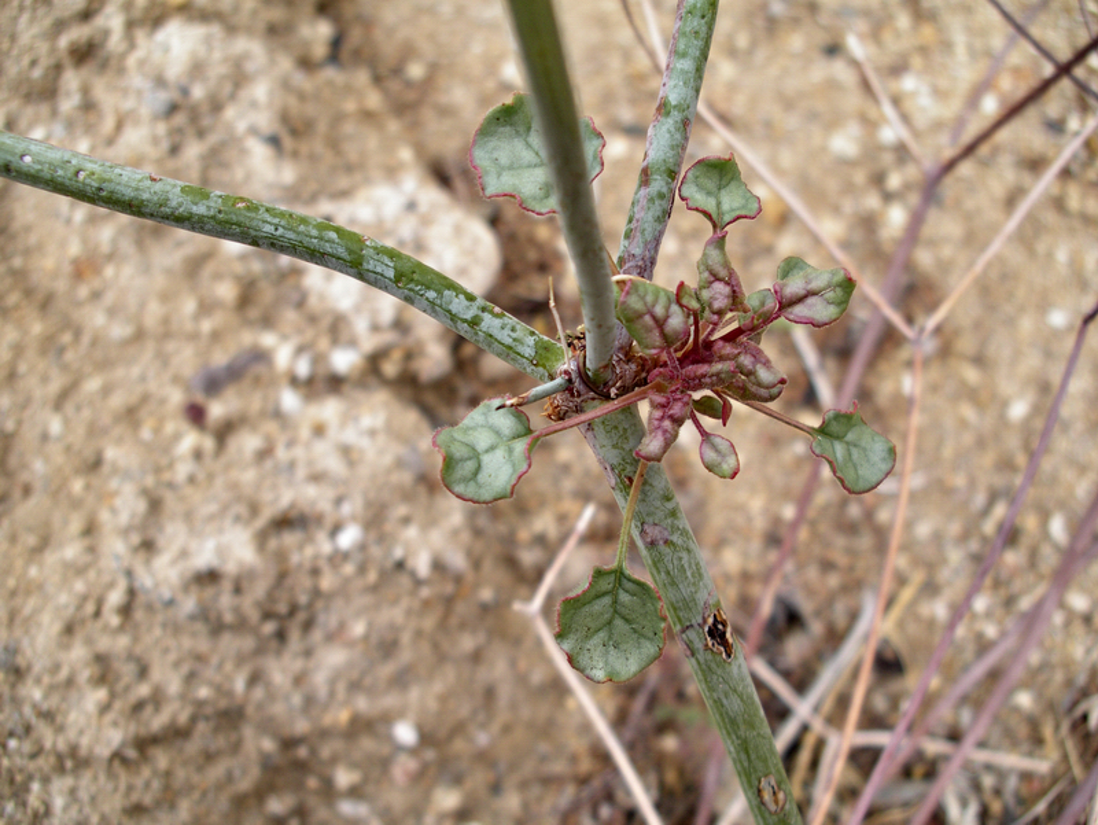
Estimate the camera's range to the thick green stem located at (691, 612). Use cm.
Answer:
14.6
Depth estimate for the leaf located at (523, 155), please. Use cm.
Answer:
14.2
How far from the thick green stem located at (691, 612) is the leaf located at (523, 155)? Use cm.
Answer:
7.3
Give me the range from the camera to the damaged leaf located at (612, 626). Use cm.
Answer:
13.6
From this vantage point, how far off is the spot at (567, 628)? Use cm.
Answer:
13.5
